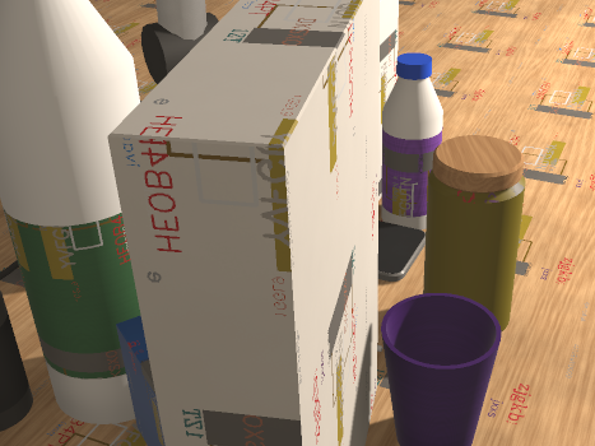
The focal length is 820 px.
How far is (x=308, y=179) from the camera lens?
285 mm

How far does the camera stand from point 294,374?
29.3cm

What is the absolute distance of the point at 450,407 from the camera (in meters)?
0.47

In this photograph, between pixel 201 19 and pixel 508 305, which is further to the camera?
pixel 201 19

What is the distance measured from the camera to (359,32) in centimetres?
37.0

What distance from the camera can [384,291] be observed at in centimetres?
66.5

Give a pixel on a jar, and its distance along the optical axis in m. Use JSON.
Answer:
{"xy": [474, 221], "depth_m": 0.542}

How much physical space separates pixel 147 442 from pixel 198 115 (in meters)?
0.33

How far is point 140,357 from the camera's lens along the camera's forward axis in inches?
18.72

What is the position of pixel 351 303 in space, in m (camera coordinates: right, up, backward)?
(0.027, -0.041, -0.410)

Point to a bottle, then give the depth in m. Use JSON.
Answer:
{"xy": [409, 142], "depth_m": 0.694}

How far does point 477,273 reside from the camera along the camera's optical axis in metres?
0.56

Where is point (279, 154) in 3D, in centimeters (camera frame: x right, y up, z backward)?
(-0.5, 2.1, -24.7)

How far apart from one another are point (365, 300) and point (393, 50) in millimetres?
350

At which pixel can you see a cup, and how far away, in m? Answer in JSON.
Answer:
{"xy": [433, 391], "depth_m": 0.465}

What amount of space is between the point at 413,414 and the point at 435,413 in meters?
0.01

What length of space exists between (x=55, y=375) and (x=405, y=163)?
33.3cm

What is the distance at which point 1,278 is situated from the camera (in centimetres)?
70.5

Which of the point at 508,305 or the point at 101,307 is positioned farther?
the point at 508,305
